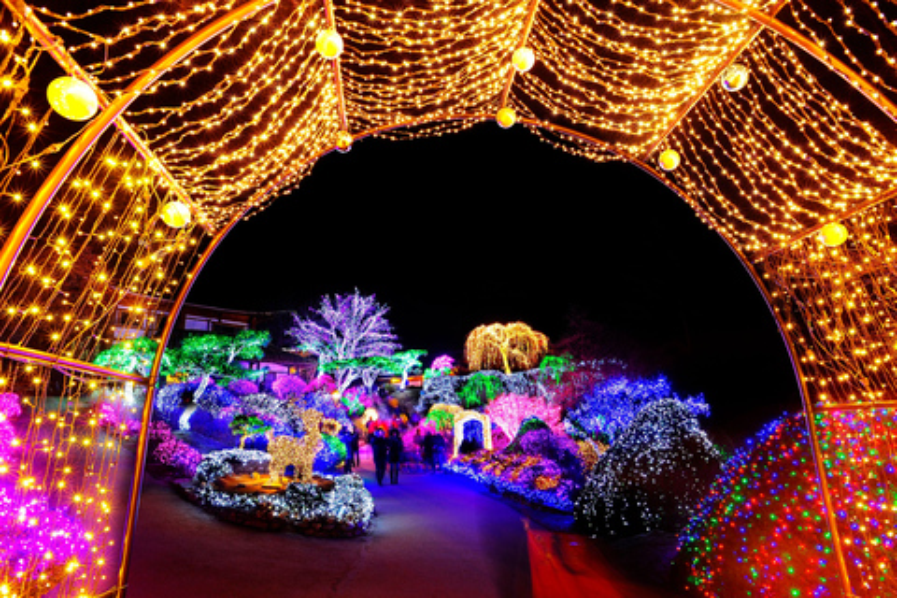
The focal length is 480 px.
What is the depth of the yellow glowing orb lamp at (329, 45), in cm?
295.1
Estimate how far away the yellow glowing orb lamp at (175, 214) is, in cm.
322.5
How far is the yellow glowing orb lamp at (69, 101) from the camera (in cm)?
202.1
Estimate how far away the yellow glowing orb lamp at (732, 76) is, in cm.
311.7
